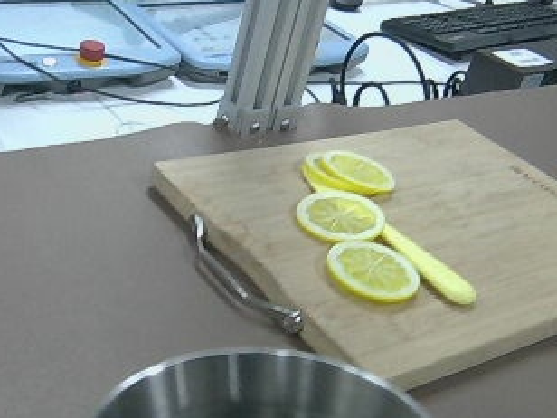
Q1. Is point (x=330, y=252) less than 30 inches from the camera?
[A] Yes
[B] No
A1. [A]

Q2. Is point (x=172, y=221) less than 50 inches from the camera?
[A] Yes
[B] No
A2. [A]

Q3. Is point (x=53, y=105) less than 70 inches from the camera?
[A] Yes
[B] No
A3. [A]

